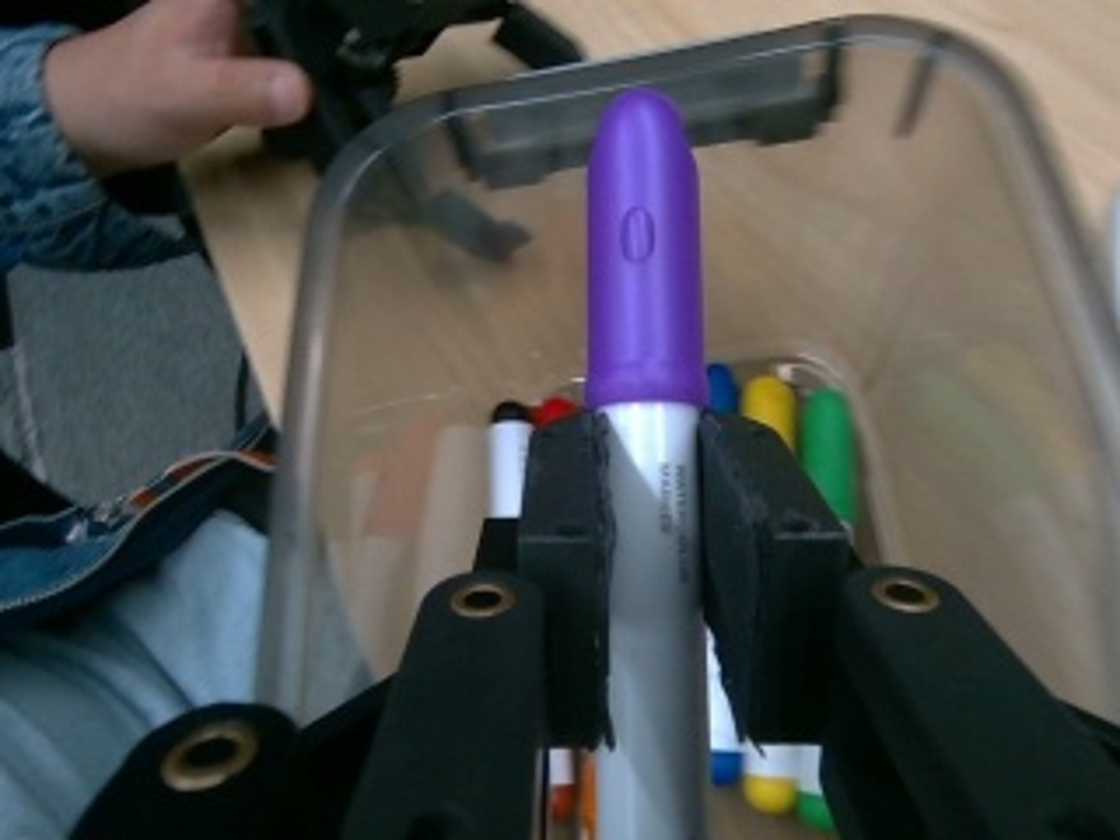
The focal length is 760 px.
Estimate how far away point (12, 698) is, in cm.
28.3
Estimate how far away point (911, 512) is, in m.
0.254
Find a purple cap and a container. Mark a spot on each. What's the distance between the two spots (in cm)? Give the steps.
Purple cap: pixel (645, 264), depth: about 10.9 cm
Container: pixel (302, 351), depth: about 16.8 cm
Difference across the image: about 7.2 cm
Depth difference = 16.8 - 10.9 = 5.9 cm
Distance = sqrt(difference across the image^2 + depth difference^2) = sqrt(7.2^2 + 5.9^2) = 9.3 cm
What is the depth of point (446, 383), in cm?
25.0
